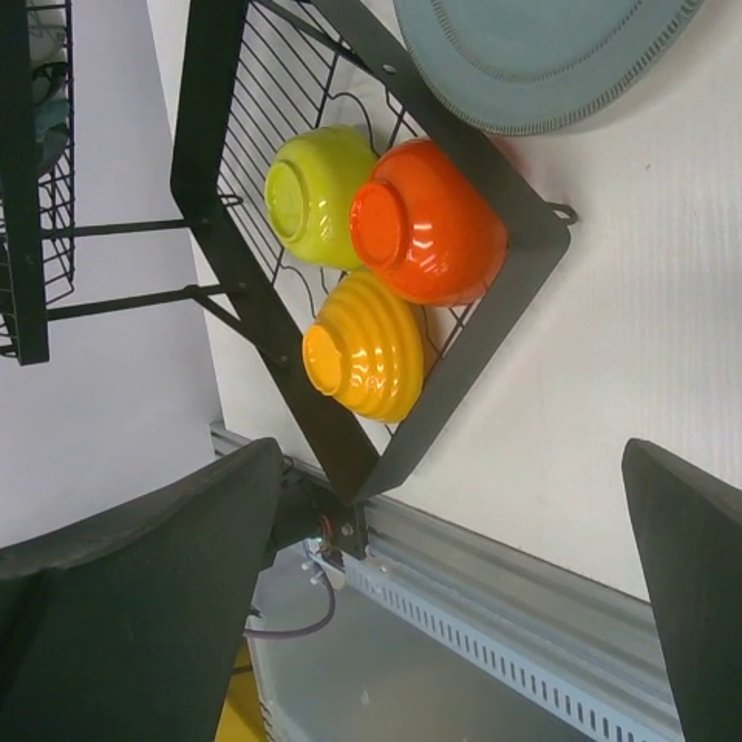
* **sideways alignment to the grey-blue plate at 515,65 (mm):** right 35
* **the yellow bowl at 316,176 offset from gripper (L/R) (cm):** left 9.6
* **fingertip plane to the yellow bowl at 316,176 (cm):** 29.9
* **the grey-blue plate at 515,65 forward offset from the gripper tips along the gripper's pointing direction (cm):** 25.3
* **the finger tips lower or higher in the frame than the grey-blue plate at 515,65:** lower
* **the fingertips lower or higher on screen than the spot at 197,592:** higher
